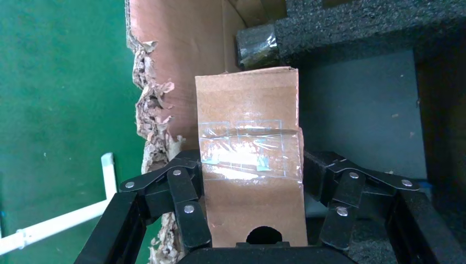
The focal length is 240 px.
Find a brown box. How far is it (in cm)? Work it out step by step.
Pixel: (249, 132)
Edge pixels: (203, 161), (301, 155)
Apparent size = √((301 − 203)² + (161 − 155)²) = 98 px
Actual size ≈ 5.6 cm
Depth = focal length × actual size ÷ apparent size = 240 × 5.6 ÷ 98 = 13.7 cm
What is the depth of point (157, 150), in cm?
18.7
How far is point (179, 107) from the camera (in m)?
0.209
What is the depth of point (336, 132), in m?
0.363
